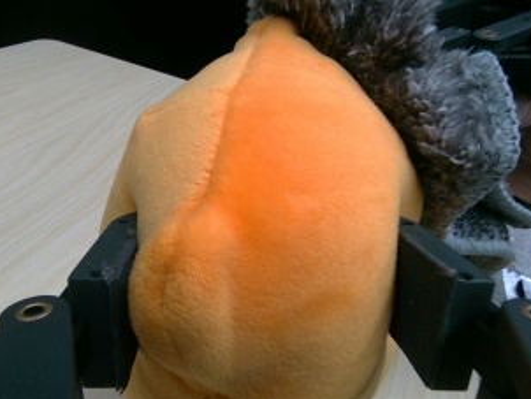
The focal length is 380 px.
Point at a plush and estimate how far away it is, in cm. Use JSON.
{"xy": [340, 130], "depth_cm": 7.9}
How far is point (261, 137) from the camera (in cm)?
7.7
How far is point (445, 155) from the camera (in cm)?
10.4
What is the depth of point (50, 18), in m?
1.123
